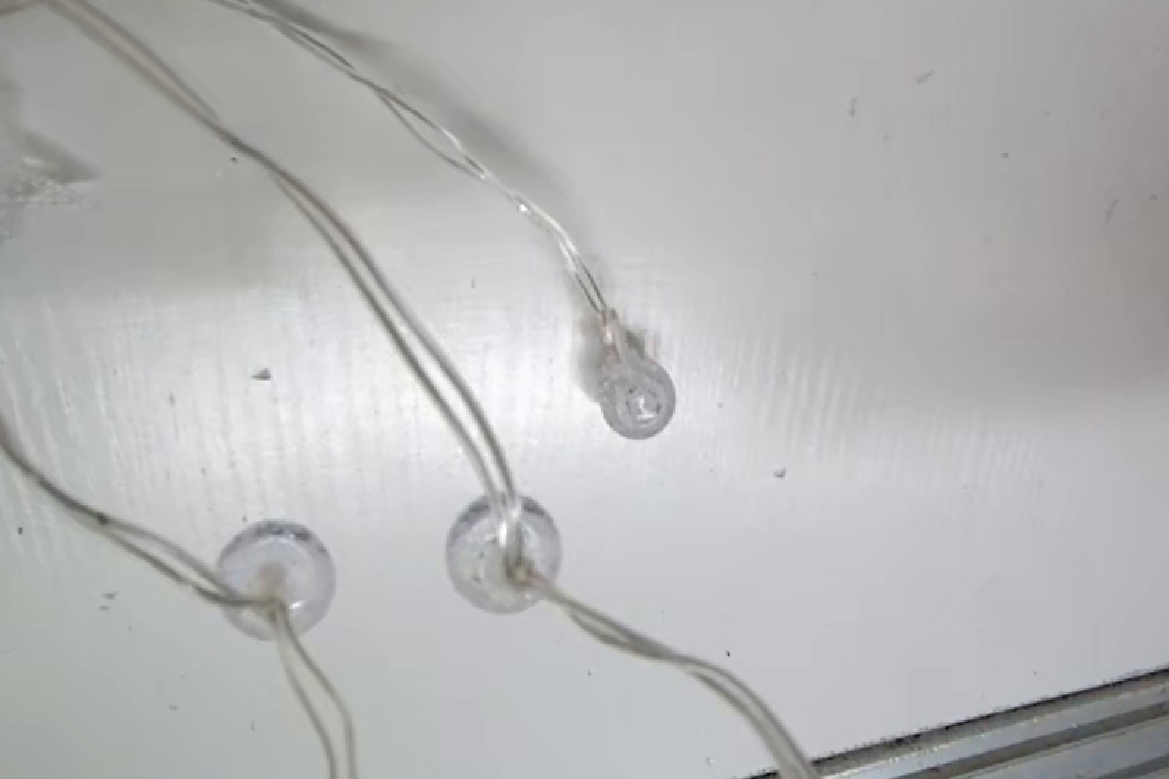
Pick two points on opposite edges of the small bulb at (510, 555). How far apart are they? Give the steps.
Physical size ≈ 2.7 cm
Opposite edges: (445, 555), (561, 555)
Size in pixels = 561 - 445 = 116 px
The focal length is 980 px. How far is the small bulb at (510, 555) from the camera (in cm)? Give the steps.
Depth = focal length * physical size / size in pixels = 980 * 2.7 / 116 = 22.8 cm
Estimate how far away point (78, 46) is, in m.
0.155
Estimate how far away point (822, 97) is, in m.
0.207
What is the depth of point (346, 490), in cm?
20.7
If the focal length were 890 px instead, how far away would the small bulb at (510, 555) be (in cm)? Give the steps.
Depth = focal length * physical size / size in pixels = 890 * 2.7 / 116 = 20.7 cm
